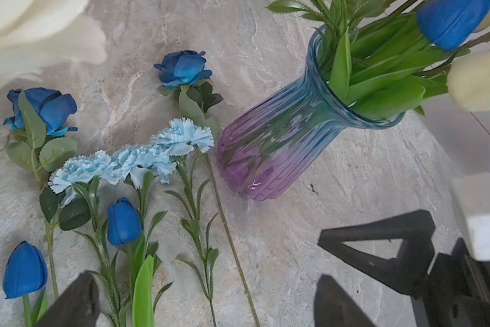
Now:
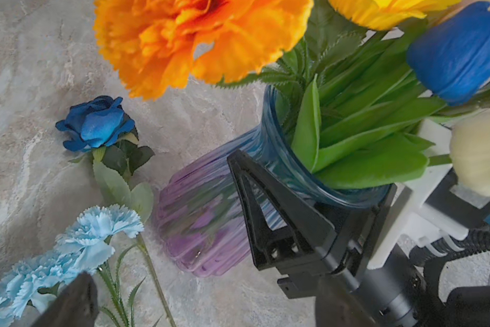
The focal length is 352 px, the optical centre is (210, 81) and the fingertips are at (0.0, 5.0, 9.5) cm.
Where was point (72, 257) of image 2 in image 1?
[163, 148]
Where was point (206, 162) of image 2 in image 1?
[260, 109]
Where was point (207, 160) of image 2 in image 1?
[261, 107]
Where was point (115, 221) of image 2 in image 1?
[195, 130]
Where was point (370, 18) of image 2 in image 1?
out of view
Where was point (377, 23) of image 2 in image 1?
out of view
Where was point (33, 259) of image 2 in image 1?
[135, 145]
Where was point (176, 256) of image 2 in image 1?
[233, 184]
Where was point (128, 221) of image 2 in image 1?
[203, 134]
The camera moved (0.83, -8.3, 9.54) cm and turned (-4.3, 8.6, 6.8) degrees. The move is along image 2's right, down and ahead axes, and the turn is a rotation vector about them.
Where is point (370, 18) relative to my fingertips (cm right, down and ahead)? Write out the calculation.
Match in image 1: out of view, so can't triangulate
Depth ≈ 15.4 cm
Right of the camera ≈ 7.1 cm
Down from the camera ≈ -2.6 cm
Offset = (right, down, depth) - fingertips = (7.1, -2.6, 15.4) - (0.0, 5.0, 9.5) = (7.1, -7.6, 5.9) cm
Would the fingertips close on that exact spot? no
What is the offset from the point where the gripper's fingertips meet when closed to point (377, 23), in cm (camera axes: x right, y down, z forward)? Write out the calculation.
Match in image 1: out of view, so can't triangulate
Depth ≈ 15.4 cm
Right of the camera = (x - centre x) · depth / focal length = (377 - 210) · 15.4 / 352 = 7.3 cm
Down from the camera = (y - centre y) · depth / focal length = (23 - 81) · 15.4 / 352 = -2.5 cm
Offset = (right, down, depth) - fingertips = (7.3, -2.5, 15.4) - (0.0, 5.0, 9.5) = (7.3, -7.5, 5.9) cm
Would the fingertips close on that exact spot? no
